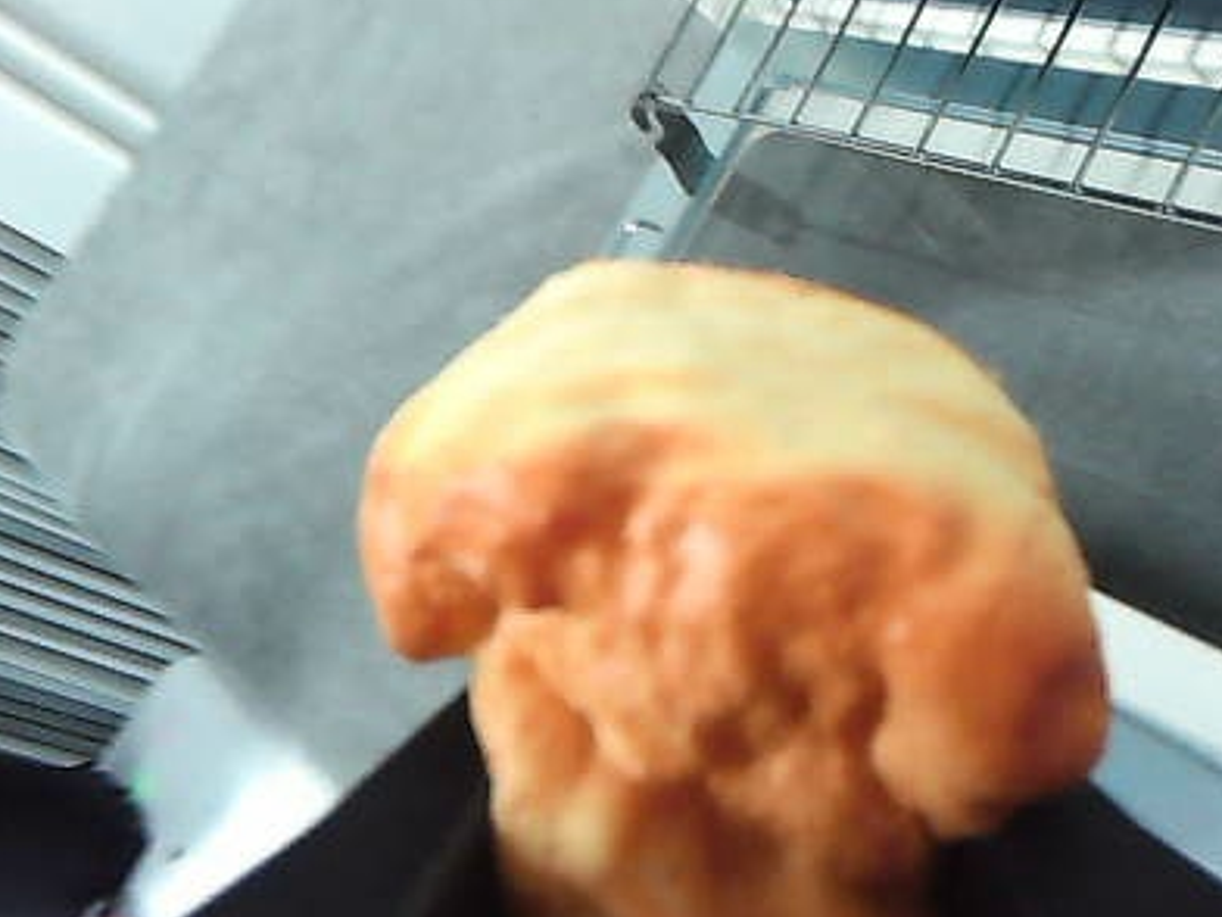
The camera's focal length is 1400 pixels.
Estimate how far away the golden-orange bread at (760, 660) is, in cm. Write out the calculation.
Real span ≈ 3.8 cm
Endpoints: (493, 780), (1065, 524)
Span in pixels = sqrt((1065 - 493)^2 + (780 - 524)^2) = 627 px
Depth = focal length * real span / span in pixels = 1400 * 3.8 / 627 = 8.5 cm
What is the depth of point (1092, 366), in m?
0.374
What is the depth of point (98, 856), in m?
0.524
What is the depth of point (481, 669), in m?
0.088
